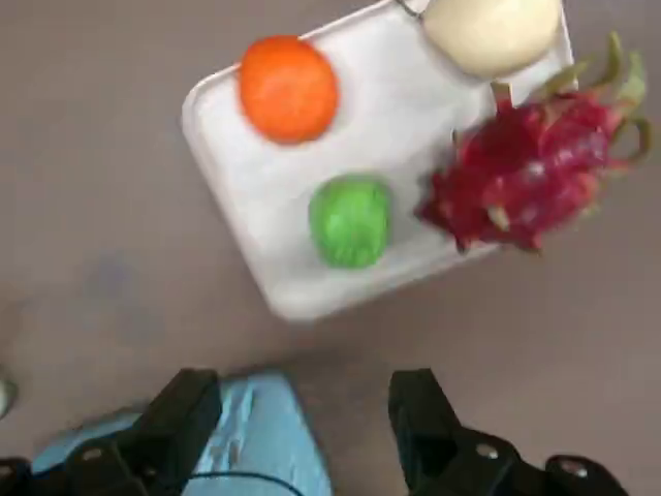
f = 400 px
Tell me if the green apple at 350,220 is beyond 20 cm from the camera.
yes

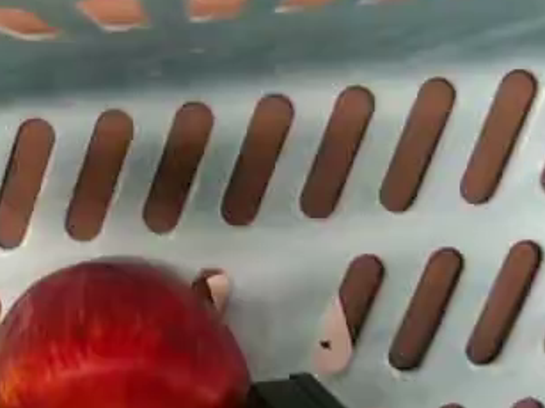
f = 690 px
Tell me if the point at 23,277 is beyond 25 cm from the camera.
no

